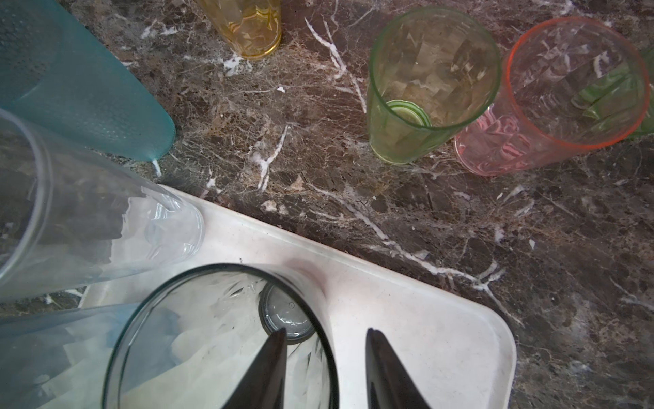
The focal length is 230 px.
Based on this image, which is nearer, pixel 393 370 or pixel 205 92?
pixel 393 370

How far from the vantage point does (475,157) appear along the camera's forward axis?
20.3 cm

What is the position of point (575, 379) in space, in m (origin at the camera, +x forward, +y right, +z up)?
(0.199, 0.219, -0.136)

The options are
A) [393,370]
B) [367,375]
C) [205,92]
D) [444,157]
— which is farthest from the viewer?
[205,92]

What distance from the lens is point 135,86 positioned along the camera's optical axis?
0.655ft

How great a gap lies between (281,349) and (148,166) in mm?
257

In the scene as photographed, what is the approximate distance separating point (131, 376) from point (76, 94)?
174mm

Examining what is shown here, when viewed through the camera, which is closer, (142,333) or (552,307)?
(142,333)

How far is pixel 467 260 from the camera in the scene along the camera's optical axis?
0.714 feet

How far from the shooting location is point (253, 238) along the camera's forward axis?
8.94 inches

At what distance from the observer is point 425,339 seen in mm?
207

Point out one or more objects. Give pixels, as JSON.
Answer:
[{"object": "short green glass", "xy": [424, 88]}]

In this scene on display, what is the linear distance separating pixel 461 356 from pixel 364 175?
6.95 inches

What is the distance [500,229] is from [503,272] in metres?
0.038

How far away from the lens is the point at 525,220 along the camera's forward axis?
22.0 centimetres

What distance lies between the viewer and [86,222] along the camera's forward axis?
0.371 ft

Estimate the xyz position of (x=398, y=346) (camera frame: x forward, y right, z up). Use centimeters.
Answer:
(20.7, 6.7, -11.3)

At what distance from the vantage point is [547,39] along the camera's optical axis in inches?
6.14
